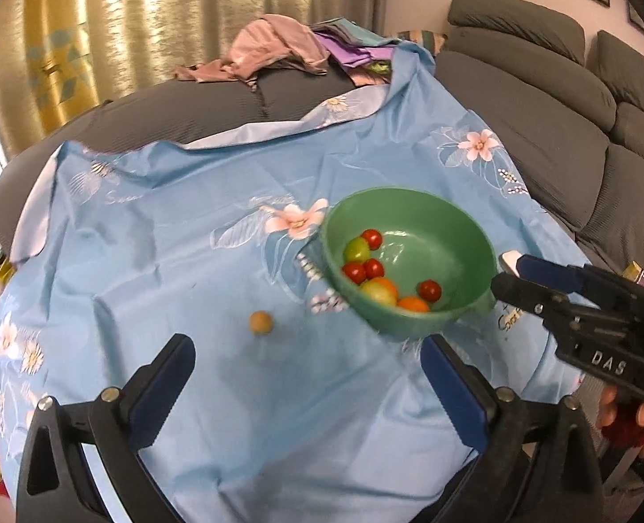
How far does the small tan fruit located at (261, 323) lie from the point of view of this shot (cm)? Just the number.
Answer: 27.7
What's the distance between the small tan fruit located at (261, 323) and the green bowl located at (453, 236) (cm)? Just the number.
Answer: 27.1
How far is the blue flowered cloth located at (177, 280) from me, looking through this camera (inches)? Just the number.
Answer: 12.7
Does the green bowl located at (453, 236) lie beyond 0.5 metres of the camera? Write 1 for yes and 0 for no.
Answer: 0
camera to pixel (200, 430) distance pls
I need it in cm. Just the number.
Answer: 20.8
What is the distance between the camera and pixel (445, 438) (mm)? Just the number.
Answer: 204
